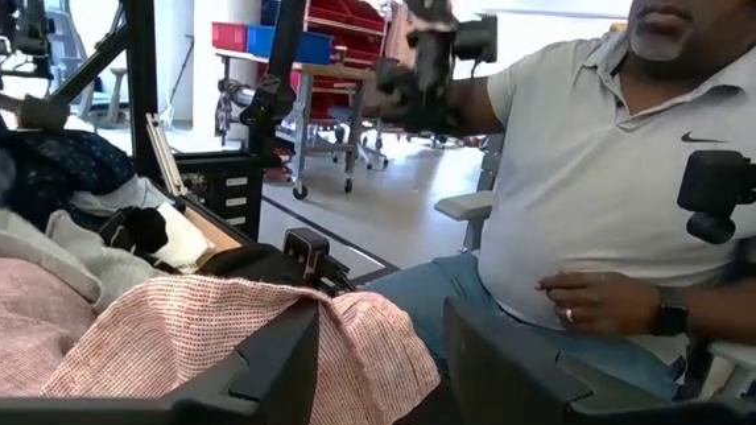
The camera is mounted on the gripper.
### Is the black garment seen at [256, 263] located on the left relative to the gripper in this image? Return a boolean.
True

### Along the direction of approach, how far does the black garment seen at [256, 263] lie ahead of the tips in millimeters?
286

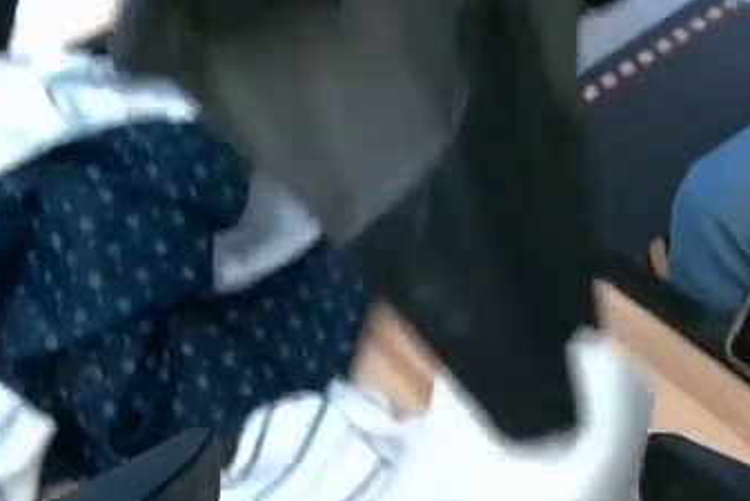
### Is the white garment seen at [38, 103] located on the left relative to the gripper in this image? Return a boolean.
True

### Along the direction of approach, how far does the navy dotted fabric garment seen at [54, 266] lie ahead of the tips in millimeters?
191

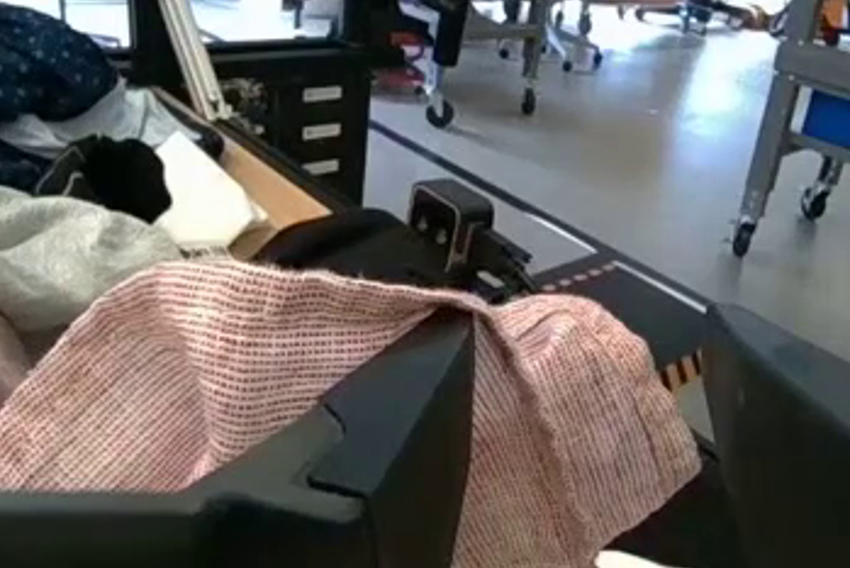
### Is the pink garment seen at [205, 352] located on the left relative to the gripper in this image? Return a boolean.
True

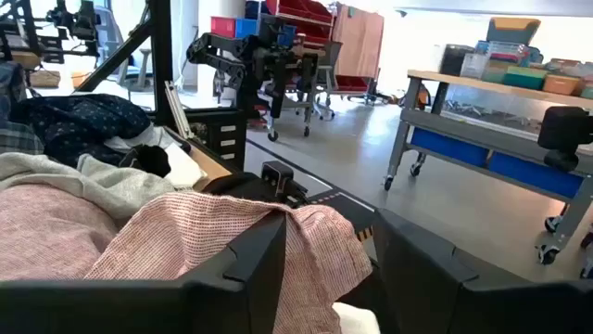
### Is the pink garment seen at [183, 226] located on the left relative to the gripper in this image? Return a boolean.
True

